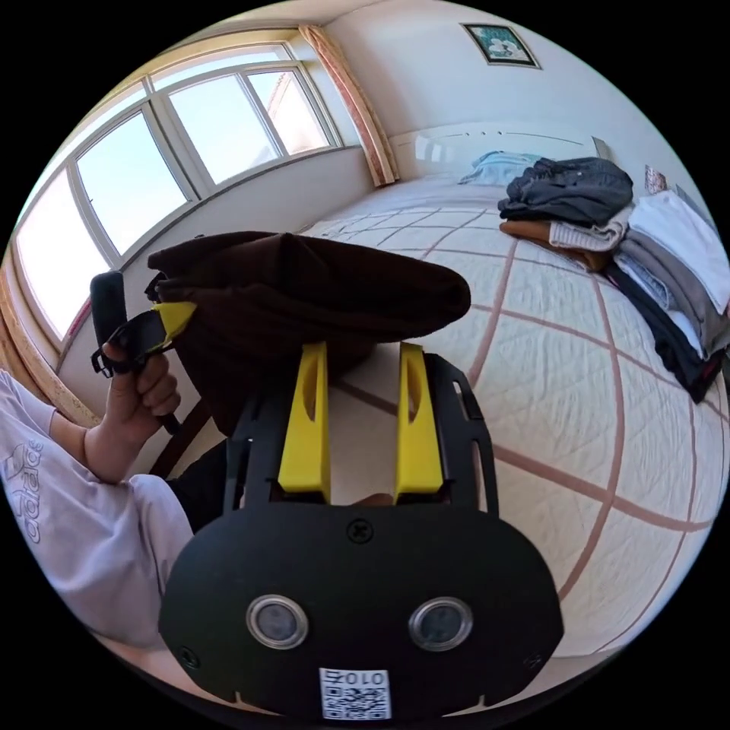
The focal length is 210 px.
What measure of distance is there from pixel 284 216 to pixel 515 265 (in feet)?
4.836

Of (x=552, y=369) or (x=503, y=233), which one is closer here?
(x=552, y=369)

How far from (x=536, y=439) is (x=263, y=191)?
5.695 ft

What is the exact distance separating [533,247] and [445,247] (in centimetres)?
22.0

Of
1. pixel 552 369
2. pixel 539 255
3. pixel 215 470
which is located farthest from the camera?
pixel 215 470

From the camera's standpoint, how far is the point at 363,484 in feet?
0.656

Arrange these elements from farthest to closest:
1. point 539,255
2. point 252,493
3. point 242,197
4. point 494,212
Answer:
point 242,197, point 494,212, point 539,255, point 252,493

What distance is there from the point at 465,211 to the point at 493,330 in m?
0.669

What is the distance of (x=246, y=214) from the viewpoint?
1.008 meters

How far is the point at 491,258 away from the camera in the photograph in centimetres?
36.2

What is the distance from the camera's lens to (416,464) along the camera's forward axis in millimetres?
65

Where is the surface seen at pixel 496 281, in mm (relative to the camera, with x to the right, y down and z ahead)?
(227, -157, 313)

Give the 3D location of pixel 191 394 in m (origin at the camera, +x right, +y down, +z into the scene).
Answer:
(-1.206, 0.155, 1.181)

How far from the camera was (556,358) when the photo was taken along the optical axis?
0.195m

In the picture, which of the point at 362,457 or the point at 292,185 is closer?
the point at 362,457

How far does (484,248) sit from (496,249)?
0.029 metres

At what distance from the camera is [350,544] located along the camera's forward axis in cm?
4.2

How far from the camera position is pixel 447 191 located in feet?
3.063

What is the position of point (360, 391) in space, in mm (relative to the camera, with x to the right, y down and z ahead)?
(-7, 25, 264)

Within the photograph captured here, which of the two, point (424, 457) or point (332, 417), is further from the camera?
point (332, 417)

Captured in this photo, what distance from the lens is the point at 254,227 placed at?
1.072 m

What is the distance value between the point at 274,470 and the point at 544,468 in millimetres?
214

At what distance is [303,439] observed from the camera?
0.072 m
